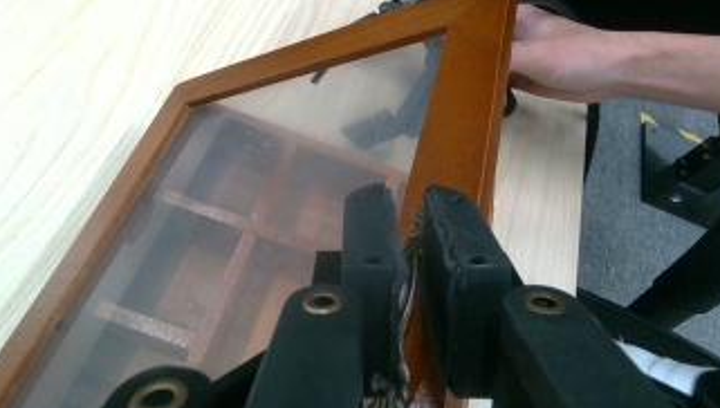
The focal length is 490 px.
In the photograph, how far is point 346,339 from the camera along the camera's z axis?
0.214ft

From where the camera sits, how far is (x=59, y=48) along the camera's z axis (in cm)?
34.6

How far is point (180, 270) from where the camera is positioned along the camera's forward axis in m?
0.219

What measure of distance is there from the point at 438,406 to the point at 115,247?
0.705 feet

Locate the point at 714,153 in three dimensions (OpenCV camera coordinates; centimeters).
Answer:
(104.0, -14.8, 141.8)

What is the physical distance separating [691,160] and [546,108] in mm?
1369

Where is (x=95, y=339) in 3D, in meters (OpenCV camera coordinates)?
(-0.120, 0.061, 0.219)

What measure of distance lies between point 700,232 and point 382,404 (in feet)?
5.665

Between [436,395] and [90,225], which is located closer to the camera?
[436,395]

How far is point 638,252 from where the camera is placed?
4.496 feet

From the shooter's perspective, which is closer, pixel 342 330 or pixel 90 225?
pixel 342 330

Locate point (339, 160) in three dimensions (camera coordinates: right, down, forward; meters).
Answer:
(-0.008, -0.018, 0.203)

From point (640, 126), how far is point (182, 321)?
1.786 metres

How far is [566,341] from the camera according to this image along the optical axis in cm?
6.4

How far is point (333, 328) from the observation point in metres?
0.067

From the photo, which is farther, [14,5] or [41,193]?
[14,5]

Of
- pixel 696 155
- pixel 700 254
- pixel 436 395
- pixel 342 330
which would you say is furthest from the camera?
pixel 696 155

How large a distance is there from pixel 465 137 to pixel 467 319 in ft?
0.282

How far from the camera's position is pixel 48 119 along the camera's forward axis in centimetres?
31.6

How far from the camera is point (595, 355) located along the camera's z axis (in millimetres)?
61

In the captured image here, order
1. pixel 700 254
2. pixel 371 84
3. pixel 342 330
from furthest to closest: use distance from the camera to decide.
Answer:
pixel 700 254
pixel 371 84
pixel 342 330

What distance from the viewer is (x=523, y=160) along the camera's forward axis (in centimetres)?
40.2

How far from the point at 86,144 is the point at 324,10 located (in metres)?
0.228
